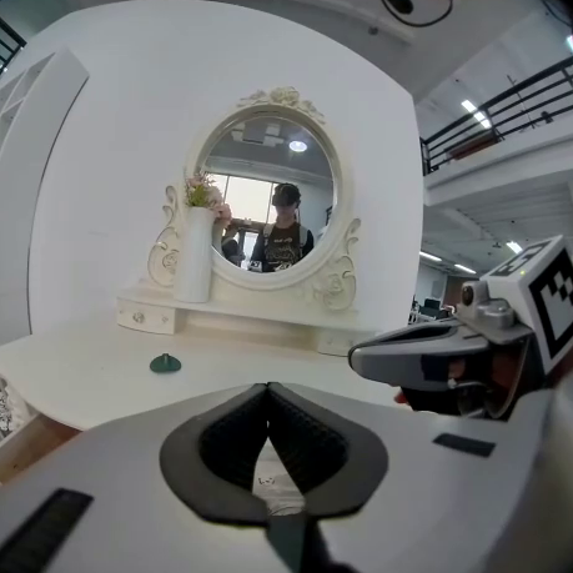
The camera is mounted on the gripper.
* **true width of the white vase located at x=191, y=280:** 79mm
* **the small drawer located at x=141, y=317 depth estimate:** 425mm
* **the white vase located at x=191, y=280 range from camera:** 447mm
